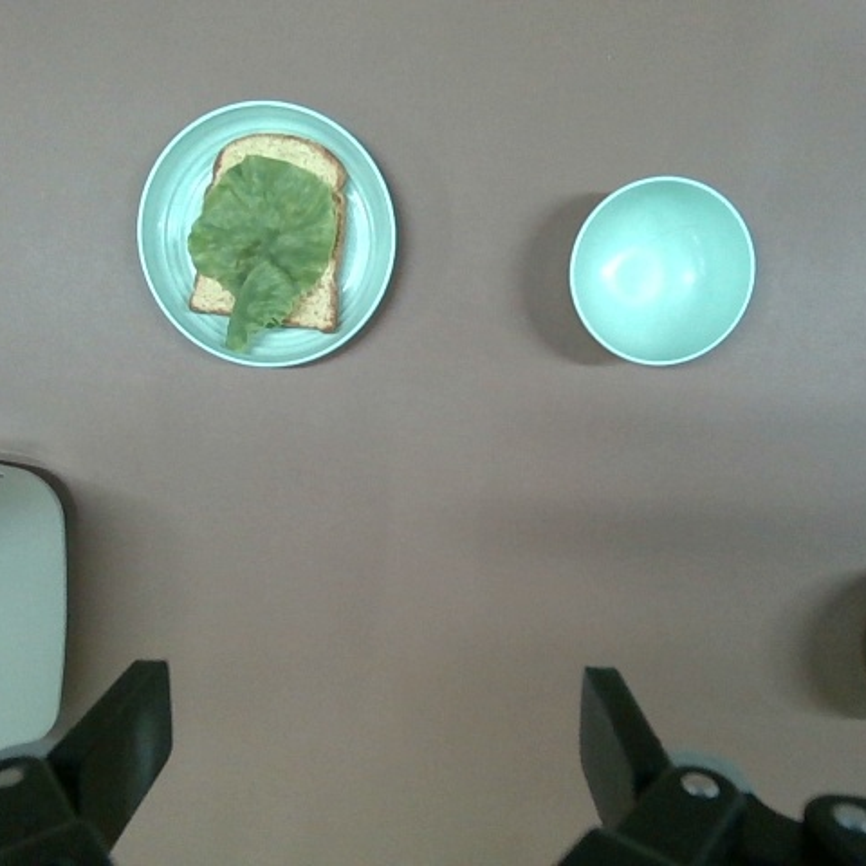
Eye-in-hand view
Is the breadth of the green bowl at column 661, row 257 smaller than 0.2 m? Yes.
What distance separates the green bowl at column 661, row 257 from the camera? Approx. 54.8 cm.
